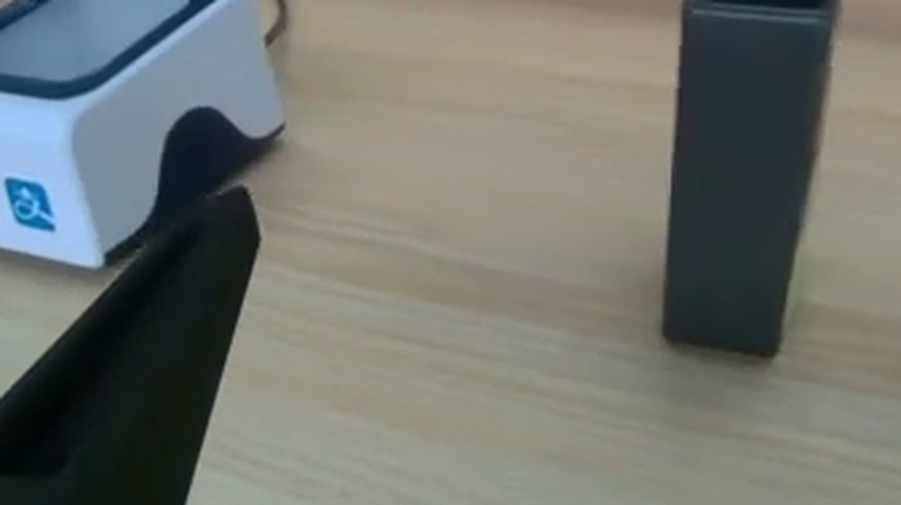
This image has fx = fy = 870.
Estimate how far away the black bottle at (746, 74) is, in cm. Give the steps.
Actual size ≈ 3.3 cm
Edge pixels: (681, 65), (824, 85)
Apparent size = √((824 - 681)² + (85 - 65)²) = 144 px
Depth = focal length · actual size / apparent size = 870 · 3.3 / 144 = 19.9 cm
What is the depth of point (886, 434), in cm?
23.2
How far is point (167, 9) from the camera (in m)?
0.330
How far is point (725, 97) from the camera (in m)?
0.209
